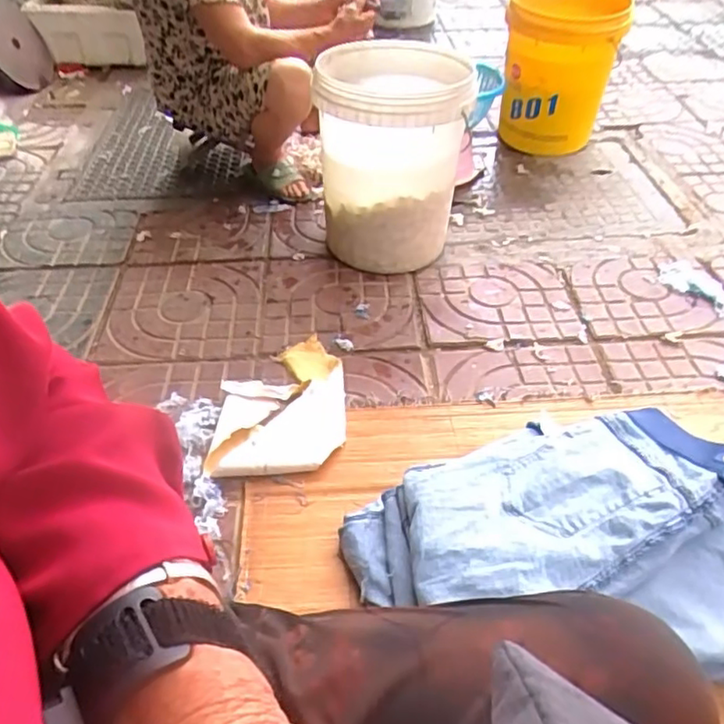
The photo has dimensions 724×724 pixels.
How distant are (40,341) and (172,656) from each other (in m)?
0.138

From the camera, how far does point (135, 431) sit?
11.21 inches

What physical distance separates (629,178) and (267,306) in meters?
0.967

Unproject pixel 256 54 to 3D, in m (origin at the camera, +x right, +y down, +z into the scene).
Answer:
(-0.183, -0.531, 1.078)

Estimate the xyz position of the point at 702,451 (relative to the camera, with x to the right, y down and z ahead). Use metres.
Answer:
(0.413, 0.108, 0.756)

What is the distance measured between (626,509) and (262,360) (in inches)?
25.82

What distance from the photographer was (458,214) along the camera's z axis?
1463 mm

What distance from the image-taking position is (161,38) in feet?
3.855

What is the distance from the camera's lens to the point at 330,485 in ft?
3.056

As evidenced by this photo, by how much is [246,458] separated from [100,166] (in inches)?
39.36

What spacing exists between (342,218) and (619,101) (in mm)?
1127

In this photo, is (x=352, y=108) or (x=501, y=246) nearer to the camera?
(x=352, y=108)

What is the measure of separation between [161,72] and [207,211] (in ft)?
0.999

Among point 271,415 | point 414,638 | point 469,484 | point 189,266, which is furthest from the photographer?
point 189,266

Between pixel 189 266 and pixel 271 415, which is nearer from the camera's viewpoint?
pixel 271 415

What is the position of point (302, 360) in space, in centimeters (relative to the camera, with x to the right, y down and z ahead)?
(-10.7, -0.3, 111.7)

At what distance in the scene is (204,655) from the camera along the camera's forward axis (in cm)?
20.2

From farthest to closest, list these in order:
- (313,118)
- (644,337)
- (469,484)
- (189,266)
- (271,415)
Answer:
(313,118) > (189,266) > (644,337) > (271,415) > (469,484)

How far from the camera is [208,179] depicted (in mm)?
1494

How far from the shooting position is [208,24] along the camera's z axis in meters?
1.095

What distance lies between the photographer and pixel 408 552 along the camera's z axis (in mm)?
781

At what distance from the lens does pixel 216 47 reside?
1.147m

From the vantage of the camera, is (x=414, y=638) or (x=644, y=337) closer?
(x=414, y=638)
